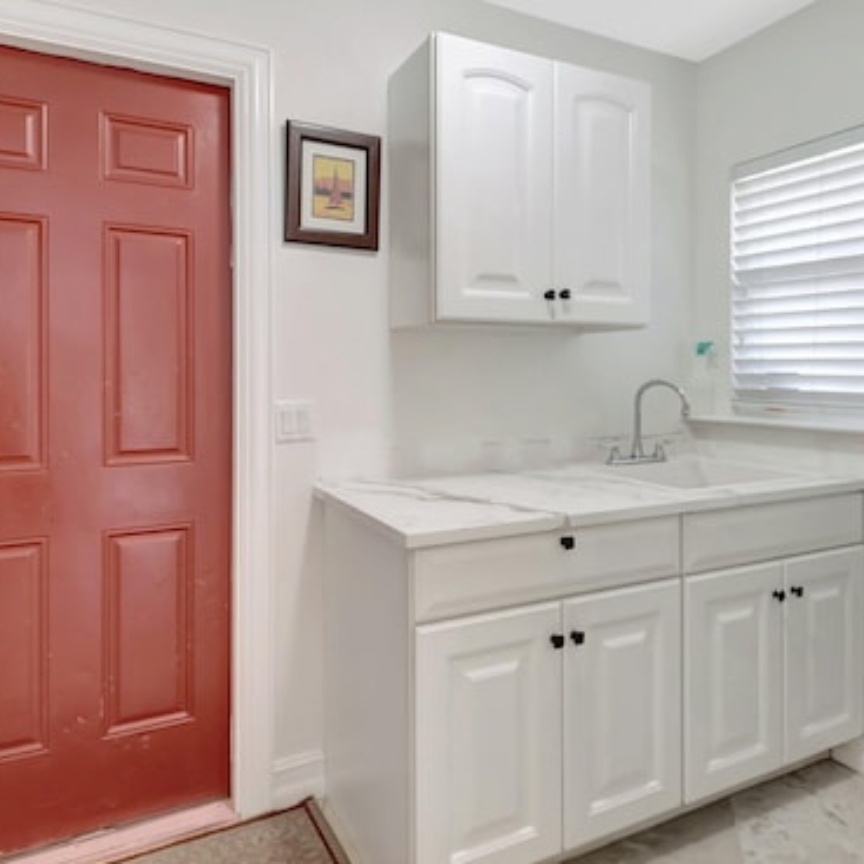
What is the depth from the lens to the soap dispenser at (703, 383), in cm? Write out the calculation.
Opposite edges: (700, 339), (705, 417)
Real size across the view: about 30.0 cm
Size in the image = sqrt((705 - 700)^2 + (417 - 339)^2) = 78 px
Focal length: about 670 px
Depth = focal length * real size / size in the image = 670 * 30.0 / 78 = 257.7 cm
